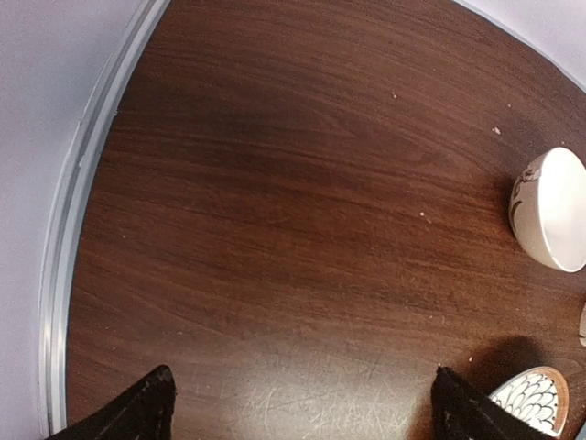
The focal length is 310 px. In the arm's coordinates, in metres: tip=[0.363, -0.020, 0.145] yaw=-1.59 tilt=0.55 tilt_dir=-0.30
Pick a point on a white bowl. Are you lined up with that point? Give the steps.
White bowl: at (548, 197)
Where the gripper would land: (274, 317)
Offset right in the picture ~ 0.283 m
Offset up in the picture ~ 0.103 m
Picture right, in the arm's axes = (cos(yaw), sin(yaw)) = (cos(-1.59), sin(-1.59)) = (-0.019, -1.000)
Picture up, in the arm's axes = (-sin(yaw), cos(yaw)) = (1.000, -0.019)
Move = offset right * picture right + offset up * picture up = 0.283 * (-0.019, -1.000) + 0.103 * (1.000, -0.019) = (0.098, -0.285) m
New position = tip + move = (0.363, -0.020) + (0.098, -0.285) = (0.461, -0.305) m
Length of the move = sqrt(0.098**2 + (-0.285)**2) = 0.301 m
Lined up (within 0.02 m)? 0.301 >= 0.02, so no
